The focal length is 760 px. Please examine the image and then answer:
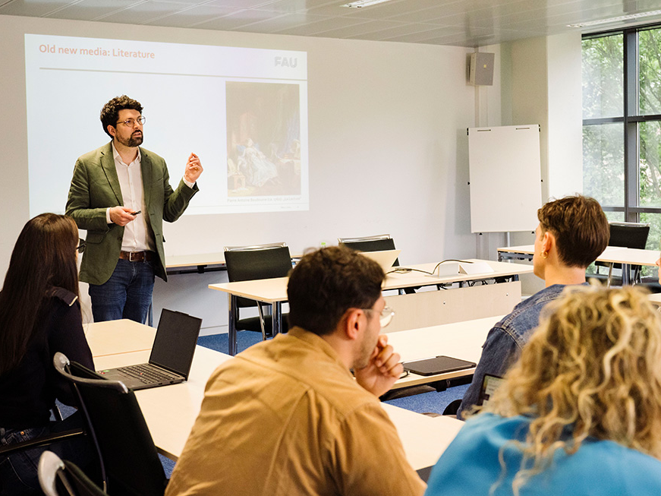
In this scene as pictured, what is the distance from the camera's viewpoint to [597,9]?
6649mm

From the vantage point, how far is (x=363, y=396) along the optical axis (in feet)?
4.58

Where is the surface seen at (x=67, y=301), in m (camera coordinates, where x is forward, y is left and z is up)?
(2.43, 0.84, -0.17)

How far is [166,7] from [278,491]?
5096 millimetres

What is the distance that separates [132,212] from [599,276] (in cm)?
450

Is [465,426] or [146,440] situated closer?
[465,426]

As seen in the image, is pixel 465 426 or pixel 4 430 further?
pixel 4 430

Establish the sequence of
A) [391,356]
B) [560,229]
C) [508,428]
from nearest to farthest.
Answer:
[508,428] → [391,356] → [560,229]

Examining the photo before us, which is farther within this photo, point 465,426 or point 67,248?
point 67,248

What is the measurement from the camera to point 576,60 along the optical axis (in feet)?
26.8

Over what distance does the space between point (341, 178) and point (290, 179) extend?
568 mm

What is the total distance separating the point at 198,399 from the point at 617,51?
23.2ft

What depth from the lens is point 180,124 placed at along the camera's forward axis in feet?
21.9

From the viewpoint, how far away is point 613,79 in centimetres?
812

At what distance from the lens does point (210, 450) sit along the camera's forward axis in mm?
1444

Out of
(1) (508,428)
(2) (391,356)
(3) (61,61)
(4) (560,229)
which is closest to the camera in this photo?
(1) (508,428)

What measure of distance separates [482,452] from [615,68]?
793cm

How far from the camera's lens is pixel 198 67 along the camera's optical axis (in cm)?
670

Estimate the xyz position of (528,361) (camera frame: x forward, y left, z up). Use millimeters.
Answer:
(1020, -266, -153)

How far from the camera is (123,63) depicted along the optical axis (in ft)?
20.8

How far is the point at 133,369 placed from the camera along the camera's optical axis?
2813 millimetres

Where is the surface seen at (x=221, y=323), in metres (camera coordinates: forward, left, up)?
(7.10, 1.02, -0.71)

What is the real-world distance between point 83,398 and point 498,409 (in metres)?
1.50
